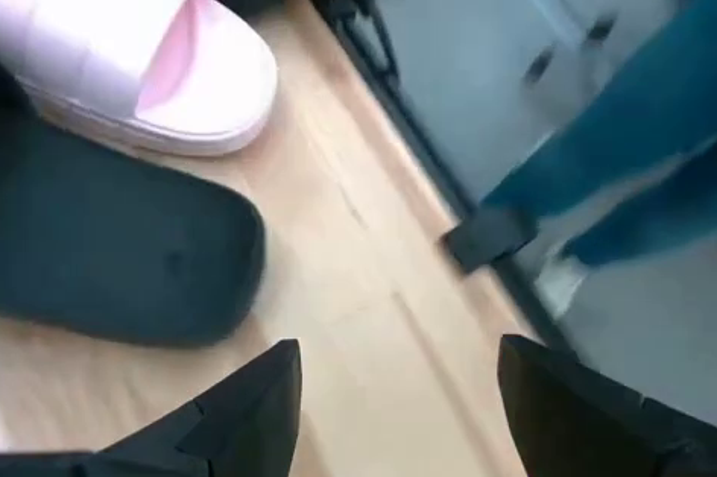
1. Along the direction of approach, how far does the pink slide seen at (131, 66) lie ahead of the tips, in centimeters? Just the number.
13.1
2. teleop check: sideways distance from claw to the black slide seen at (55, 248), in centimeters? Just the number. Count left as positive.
13.8
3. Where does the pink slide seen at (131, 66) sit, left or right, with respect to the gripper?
left
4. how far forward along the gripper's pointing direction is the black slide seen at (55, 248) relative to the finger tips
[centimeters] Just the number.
9.8
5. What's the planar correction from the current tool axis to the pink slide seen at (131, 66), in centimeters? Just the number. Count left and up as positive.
[10.9, 6.8]
